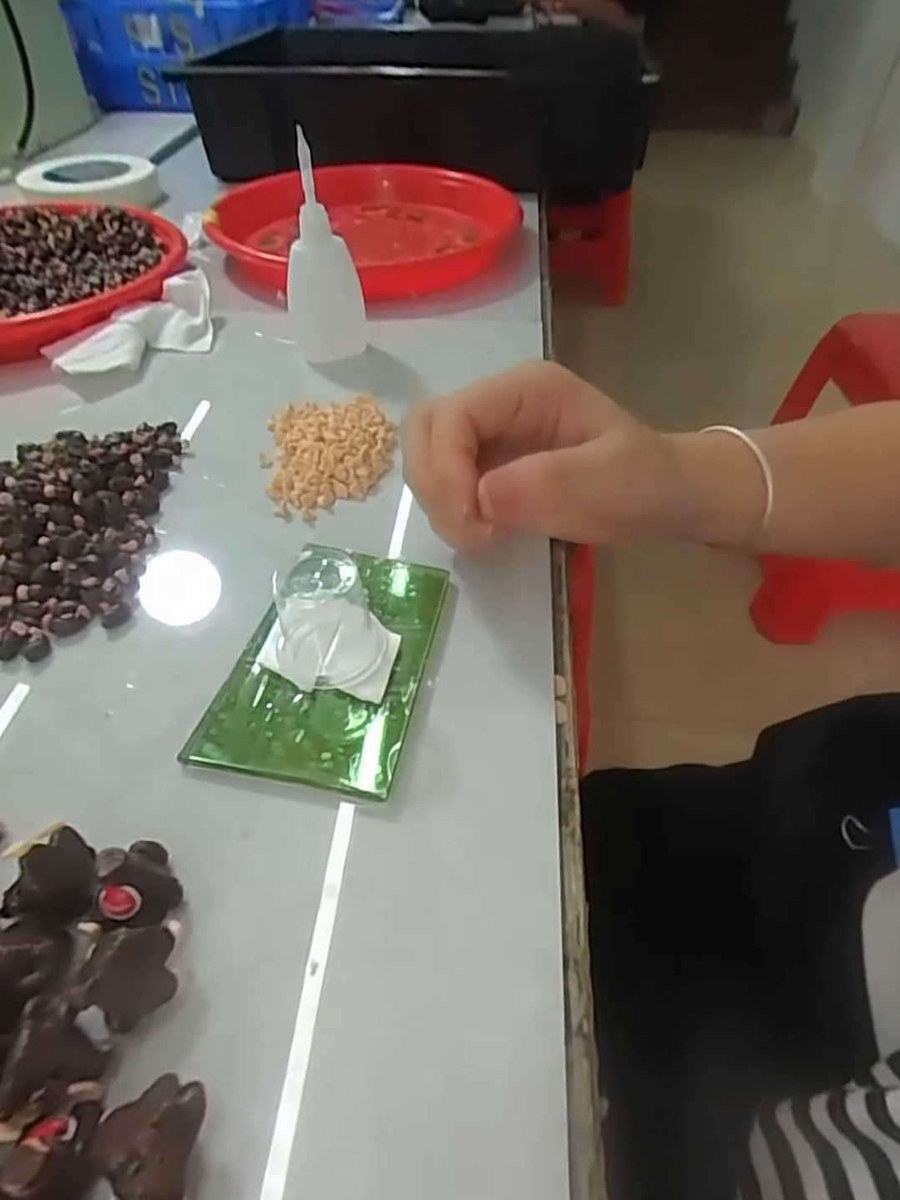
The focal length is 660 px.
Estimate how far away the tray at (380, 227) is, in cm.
51.7
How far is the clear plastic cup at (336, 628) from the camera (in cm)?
22.1
